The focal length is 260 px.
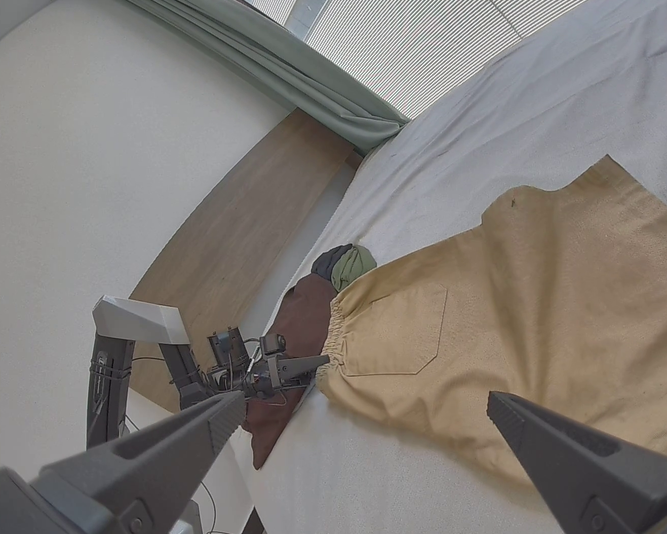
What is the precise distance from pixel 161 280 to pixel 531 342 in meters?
1.07

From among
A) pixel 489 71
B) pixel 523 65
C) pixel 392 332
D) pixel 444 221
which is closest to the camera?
pixel 392 332

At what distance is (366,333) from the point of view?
35.0 centimetres

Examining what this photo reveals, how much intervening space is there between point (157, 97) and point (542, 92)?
1511mm

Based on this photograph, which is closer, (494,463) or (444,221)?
(494,463)

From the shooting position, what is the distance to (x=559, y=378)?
137mm

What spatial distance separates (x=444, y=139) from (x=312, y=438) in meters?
0.72

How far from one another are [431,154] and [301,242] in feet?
2.25

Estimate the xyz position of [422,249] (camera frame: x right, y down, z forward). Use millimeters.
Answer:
(118, -23, 334)

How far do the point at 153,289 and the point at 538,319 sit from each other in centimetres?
107.8

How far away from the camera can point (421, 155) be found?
0.68 meters

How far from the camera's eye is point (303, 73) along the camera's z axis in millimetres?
1097

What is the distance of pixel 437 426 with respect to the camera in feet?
0.61

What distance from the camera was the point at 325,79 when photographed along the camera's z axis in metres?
1.09

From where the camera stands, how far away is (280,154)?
47.35 inches

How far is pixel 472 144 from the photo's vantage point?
466mm

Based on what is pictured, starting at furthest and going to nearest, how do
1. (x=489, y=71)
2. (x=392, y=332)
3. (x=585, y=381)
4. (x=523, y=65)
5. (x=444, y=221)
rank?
(x=489, y=71) → (x=523, y=65) → (x=444, y=221) → (x=392, y=332) → (x=585, y=381)

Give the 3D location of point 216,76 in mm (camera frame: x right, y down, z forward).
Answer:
(-653, -1009, 1169)

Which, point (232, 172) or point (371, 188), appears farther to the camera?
point (232, 172)

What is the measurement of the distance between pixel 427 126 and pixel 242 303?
94.6 centimetres

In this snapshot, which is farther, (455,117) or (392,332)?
(455,117)

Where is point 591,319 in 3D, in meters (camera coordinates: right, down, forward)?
(0.196, 0.042, 0.141)

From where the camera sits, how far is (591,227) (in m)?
0.17
